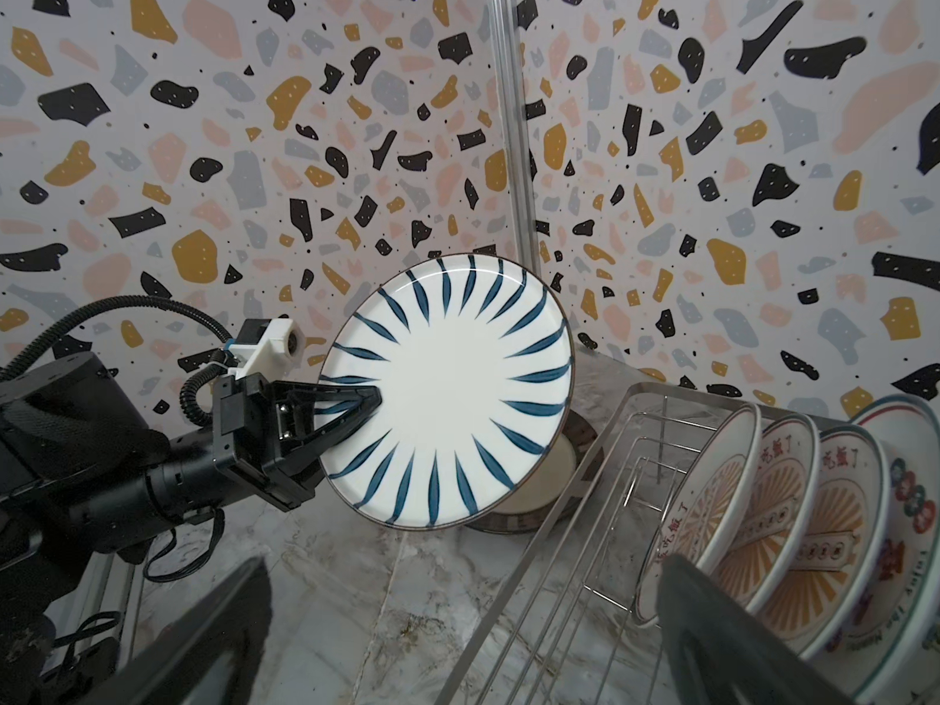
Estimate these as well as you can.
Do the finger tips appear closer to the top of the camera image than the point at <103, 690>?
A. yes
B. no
A.
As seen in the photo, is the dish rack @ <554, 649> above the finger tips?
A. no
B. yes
A.
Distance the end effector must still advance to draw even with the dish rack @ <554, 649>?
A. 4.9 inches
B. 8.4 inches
A.
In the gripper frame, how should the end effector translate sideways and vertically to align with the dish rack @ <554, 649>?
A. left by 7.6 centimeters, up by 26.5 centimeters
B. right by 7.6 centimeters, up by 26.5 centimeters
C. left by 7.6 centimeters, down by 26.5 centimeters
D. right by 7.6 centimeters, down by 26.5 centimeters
D.
